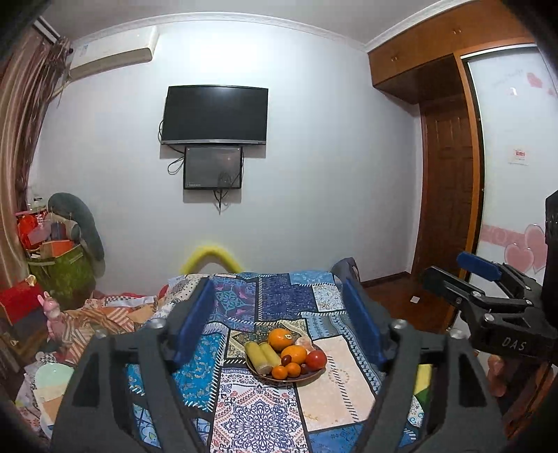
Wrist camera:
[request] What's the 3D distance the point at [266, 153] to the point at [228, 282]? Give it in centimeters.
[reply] About 103.6 cm.
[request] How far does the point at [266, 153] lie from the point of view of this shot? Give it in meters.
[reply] About 1.516 m.
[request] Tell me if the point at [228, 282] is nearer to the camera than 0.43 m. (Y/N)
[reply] N.
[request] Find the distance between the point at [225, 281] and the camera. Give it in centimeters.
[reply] About 80.5 cm.
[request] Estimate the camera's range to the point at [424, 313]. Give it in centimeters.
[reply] About 149.6 cm.
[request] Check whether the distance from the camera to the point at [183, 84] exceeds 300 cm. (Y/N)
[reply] N.
